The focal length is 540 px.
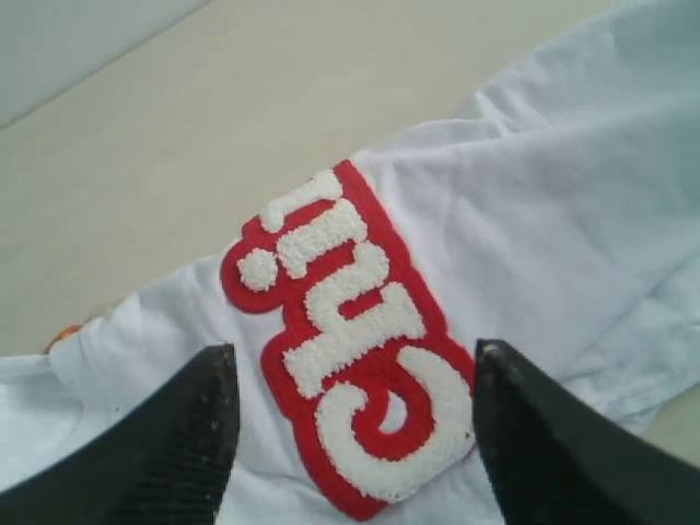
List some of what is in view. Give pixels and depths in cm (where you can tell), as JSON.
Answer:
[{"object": "logo", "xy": [361, 317]}, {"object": "orange neck tag", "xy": [62, 333], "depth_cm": 32.1}]

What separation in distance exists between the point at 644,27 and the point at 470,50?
100 mm

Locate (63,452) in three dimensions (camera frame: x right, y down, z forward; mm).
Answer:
(-152, 114, 291)

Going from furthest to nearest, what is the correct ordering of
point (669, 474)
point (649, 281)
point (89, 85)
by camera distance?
point (89, 85) → point (649, 281) → point (669, 474)

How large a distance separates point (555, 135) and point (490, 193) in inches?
2.01

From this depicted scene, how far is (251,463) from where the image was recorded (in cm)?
27.1

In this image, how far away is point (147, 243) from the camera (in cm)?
33.7

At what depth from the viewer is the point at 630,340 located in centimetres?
26.4

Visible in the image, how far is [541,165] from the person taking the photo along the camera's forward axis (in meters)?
0.307

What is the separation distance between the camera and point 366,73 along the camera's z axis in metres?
0.361

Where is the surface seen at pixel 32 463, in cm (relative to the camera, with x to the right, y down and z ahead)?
(-17.0, 12.1, 29.2)

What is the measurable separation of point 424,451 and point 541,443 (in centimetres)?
17.9

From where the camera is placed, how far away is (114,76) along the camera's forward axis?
1.311 feet

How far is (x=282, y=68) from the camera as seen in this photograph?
37.6 cm

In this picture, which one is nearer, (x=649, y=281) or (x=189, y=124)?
(x=649, y=281)

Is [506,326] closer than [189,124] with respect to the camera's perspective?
Yes

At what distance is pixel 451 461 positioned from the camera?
0.817 ft

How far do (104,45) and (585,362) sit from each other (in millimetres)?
373
